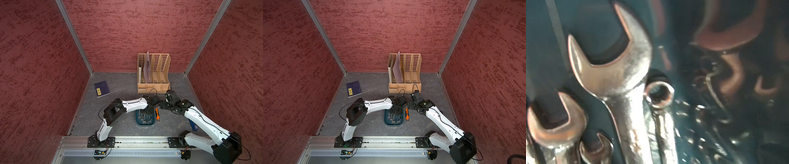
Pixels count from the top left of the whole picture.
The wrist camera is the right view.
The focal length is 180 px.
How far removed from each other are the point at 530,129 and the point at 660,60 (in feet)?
0.22

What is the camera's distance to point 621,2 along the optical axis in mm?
73

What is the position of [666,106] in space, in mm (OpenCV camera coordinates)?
(4, 12, 93)

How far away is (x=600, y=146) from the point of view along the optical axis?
0.09 meters

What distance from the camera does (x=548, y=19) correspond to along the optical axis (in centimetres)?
6.7

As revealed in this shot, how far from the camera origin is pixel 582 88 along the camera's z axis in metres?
0.08

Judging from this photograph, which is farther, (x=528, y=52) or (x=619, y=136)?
(x=619, y=136)

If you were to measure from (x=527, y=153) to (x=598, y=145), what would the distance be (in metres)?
0.04

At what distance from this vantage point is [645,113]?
90 mm

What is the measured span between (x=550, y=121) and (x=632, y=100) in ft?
0.13

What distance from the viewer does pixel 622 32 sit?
0.08m

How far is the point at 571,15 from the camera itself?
6.9cm

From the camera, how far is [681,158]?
0.347 feet

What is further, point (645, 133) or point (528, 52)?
point (645, 133)

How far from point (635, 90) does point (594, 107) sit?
21 mm

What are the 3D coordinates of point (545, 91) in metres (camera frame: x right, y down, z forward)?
(-0.050, 0.004, 0.074)

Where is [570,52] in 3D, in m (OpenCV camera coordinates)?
(-0.036, -0.012, 0.072)

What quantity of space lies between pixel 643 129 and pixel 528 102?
0.06 metres

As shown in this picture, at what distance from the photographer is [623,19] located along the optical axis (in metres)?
0.07
